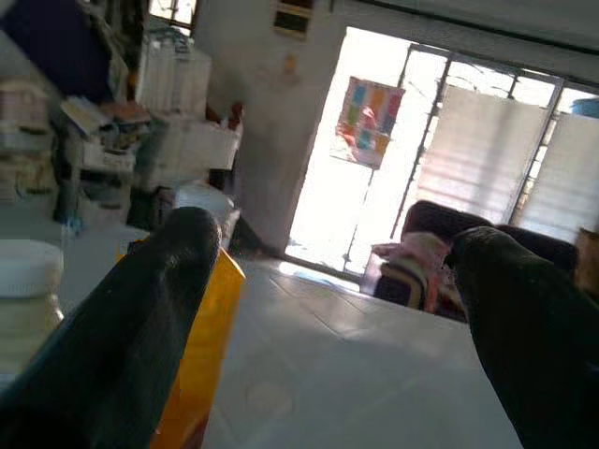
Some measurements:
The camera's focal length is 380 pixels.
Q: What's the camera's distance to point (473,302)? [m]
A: 0.090 m, roughly.
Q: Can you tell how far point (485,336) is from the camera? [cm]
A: Close to 8.4 cm.
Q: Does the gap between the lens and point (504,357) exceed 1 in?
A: Yes.
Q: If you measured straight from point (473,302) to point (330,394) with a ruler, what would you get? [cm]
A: That's roughly 33.8 cm.
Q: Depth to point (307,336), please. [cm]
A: Somewhere near 49.6 cm.
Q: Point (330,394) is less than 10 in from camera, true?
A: No.
